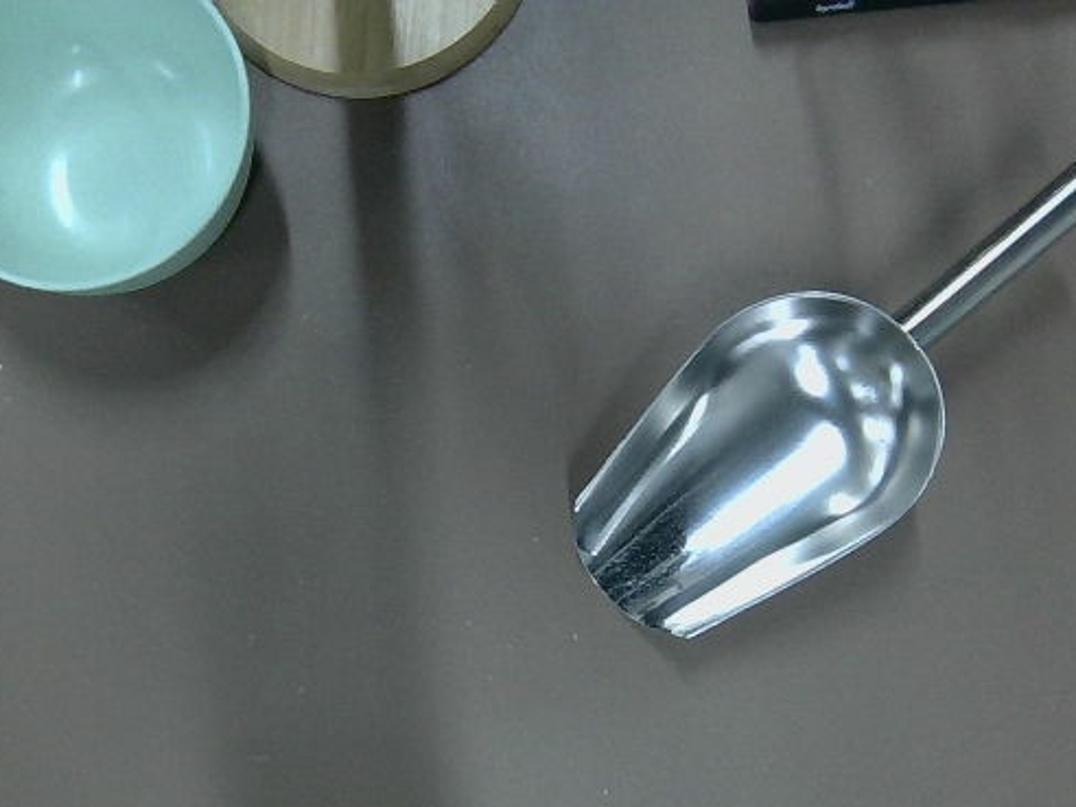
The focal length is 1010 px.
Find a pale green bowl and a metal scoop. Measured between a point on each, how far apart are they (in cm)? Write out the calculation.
Pale green bowl: pixel (77, 143), depth ~ 42.8 cm
Metal scoop: pixel (790, 442), depth ~ 39.4 cm
Difference in the image plane ~ 31.9 cm
Depth difference = 42.8 - 39.4 = 3.4 cm
Straight-line distance = sqrt(difference in the image plane**2 + depth difference**2) = sqrt(31.9**2 + 3.4**2) = 32.1 cm
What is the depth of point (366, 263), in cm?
42.7
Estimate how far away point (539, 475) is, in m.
0.418
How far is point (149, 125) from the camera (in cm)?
42.8
